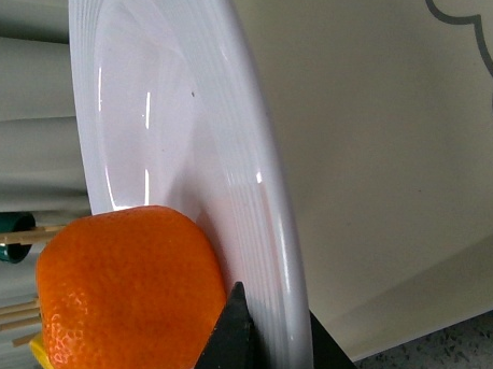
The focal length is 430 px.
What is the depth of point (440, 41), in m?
0.14
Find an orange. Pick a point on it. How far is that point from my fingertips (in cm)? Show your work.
Where the fingertips would meet: at (248, 294), depth ≈ 10.0 cm
Orange: at (131, 292), depth ≈ 12.7 cm
Ahead = object depth − fingertip depth = 12.7 − 10.0 = 2.7 cm
Right of the fingertips ≈ -3.2 cm
Down from the fingertips ≈ 0.5 cm
Total distance = √(ahead² + right² + down²) = √(2.7² + (-3.2)² + 0.5²) = 4.2 cm
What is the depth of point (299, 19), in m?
0.21
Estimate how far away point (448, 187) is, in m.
0.14
